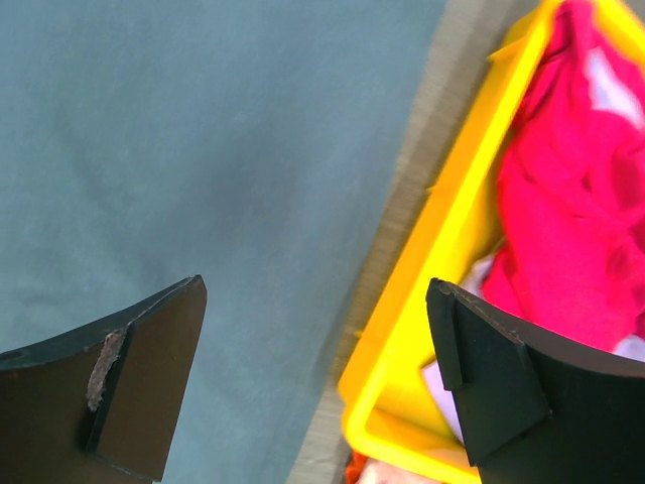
> to reach the yellow tray at (393, 422) do the jaws go right?
[A] Yes
[B] No
A
> Distance of the cloth at (567, 272) from the lens?
[A] 29 centimeters
[B] 41 centimeters
[C] 20 centimeters
[D] 14 centimeters
A
> sideways offset the cloth at (567, 272) vs gripper
[A] right 18 centimeters
[B] left 18 centimeters
A
